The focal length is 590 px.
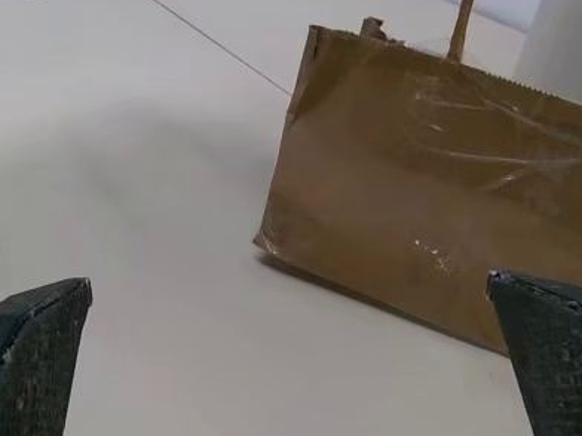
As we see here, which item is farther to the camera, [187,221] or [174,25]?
[174,25]

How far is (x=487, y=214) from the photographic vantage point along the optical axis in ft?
0.956

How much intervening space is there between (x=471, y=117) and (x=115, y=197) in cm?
21.6

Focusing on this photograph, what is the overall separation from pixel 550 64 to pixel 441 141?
368 mm

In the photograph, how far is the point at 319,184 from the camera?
30.9 cm

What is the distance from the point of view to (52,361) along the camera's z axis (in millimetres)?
81

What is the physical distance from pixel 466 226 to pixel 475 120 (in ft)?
0.167

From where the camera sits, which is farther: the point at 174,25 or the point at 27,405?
the point at 174,25

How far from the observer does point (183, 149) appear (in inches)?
16.68

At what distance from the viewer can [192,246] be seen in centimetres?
33.8

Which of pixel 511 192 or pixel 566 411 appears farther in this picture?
pixel 511 192

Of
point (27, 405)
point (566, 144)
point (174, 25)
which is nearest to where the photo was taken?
point (27, 405)

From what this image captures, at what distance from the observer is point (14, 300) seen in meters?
0.082

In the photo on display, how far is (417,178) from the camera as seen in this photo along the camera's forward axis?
29.4 centimetres

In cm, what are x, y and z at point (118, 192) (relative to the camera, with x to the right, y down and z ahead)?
(-11.3, -1.7, 37.3)

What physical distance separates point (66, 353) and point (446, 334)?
0.254 metres

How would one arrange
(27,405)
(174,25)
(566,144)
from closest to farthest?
(27,405)
(566,144)
(174,25)

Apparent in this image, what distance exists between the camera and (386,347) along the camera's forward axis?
295mm

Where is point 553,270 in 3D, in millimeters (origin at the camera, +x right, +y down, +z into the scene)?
(118, 24, 276)

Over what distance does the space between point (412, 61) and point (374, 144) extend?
0.042 metres

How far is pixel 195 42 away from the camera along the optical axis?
60.3 centimetres

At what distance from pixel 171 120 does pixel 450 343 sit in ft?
0.895

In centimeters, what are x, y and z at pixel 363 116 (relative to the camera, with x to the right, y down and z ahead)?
(3.4, -4.9, 29.3)
